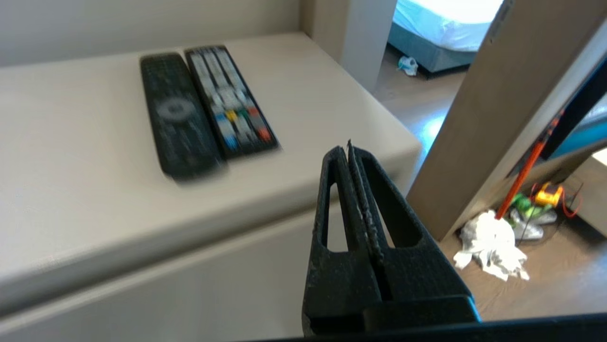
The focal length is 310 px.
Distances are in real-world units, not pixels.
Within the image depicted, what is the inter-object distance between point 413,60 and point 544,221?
147.8 centimetres

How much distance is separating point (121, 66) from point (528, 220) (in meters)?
1.706

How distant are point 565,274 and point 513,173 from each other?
1.887 feet

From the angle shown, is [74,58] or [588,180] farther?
[588,180]

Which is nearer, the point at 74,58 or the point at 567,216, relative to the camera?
the point at 74,58

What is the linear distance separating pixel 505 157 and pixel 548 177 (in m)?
0.659

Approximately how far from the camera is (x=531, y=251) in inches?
56.48

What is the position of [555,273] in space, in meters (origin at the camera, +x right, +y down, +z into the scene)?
(1.125, 0.452, 1.366)

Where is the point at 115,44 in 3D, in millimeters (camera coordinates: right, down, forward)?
(-249, -168, 398)

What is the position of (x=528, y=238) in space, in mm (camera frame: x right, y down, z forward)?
(1060, 309, 1437)

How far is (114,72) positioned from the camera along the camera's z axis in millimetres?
358

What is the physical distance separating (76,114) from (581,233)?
2076 millimetres

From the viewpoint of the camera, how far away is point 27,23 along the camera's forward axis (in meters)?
0.349

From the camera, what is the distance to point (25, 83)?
1.087ft

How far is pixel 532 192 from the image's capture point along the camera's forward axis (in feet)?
4.758

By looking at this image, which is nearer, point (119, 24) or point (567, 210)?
point (119, 24)

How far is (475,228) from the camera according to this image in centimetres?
139.6

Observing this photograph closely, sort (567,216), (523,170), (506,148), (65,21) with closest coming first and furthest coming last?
(65,21) < (506,148) < (523,170) < (567,216)

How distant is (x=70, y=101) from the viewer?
0.324 meters

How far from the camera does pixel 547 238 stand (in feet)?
4.893

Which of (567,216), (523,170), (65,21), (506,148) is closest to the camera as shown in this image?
(65,21)

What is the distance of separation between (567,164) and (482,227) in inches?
20.27

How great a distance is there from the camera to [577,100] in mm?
1017
